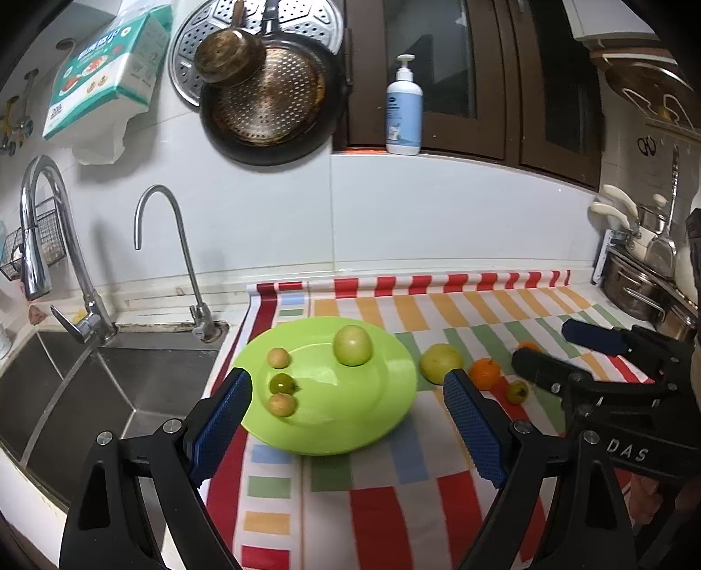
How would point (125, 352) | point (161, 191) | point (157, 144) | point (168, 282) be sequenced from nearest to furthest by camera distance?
point (161, 191), point (157, 144), point (125, 352), point (168, 282)

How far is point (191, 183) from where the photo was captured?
37.9 centimetres

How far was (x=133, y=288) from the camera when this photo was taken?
0.443 m

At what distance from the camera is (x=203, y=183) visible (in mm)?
383

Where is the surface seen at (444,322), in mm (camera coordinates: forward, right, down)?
(412, 151, 60)

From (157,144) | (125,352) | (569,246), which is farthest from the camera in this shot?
(569,246)

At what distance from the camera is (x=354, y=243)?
464 millimetres

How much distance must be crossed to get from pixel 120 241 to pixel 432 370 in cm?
60.6

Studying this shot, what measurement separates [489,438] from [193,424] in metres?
0.094

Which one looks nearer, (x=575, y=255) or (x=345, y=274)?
(x=345, y=274)

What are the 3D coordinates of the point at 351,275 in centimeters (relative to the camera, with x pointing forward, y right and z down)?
(47.4, 0.2, -1.7)

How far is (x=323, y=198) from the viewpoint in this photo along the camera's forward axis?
0.423 meters

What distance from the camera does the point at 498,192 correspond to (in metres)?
0.438

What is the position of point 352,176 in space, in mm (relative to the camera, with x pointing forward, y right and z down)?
(410, 3, -175)

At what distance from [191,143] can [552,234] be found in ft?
2.464

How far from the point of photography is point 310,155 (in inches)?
15.27

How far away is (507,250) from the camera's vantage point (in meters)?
0.496

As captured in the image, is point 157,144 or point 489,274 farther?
point 489,274

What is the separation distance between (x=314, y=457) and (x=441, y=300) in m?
0.351

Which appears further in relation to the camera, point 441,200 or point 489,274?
point 489,274

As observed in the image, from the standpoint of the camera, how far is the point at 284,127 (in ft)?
1.073

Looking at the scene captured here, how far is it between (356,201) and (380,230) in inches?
2.55

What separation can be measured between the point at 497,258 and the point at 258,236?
0.470 metres
